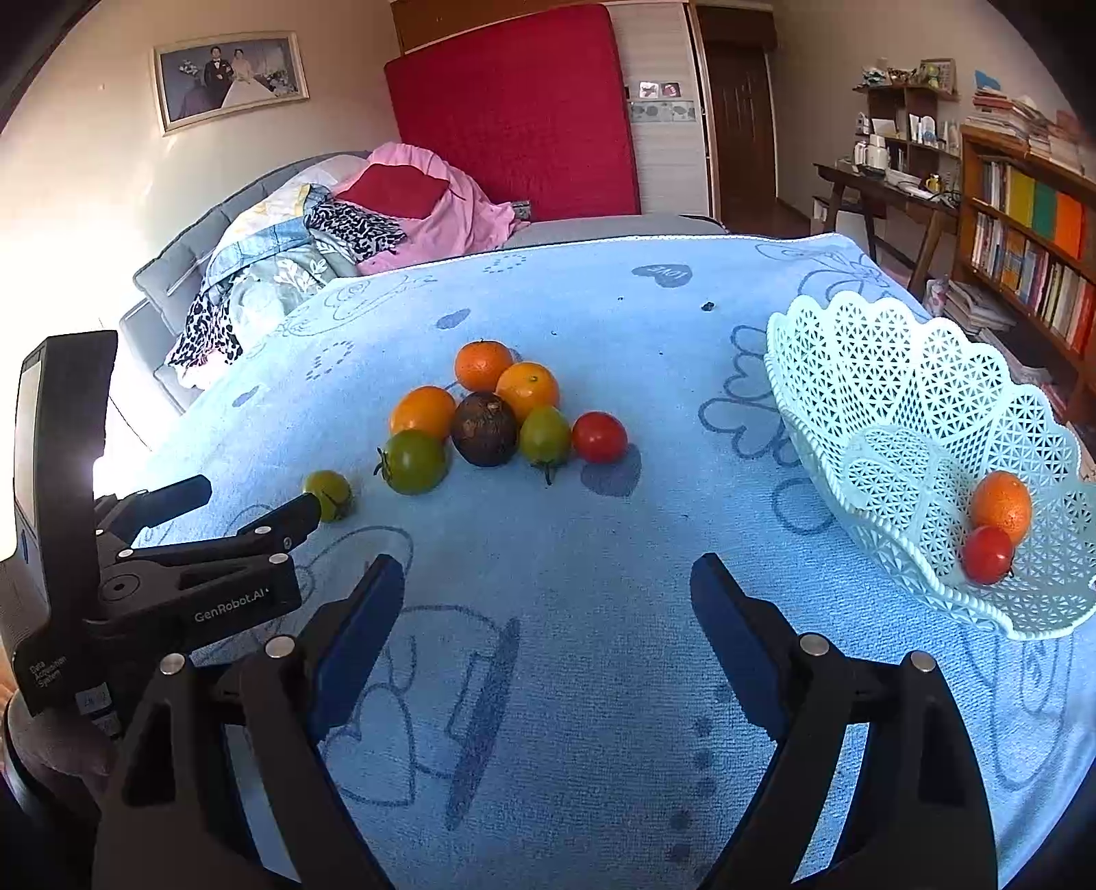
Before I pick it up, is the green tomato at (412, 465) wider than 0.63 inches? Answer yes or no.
Yes
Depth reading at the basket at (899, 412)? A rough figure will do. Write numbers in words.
Seven inches
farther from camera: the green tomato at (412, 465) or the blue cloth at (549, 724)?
The green tomato
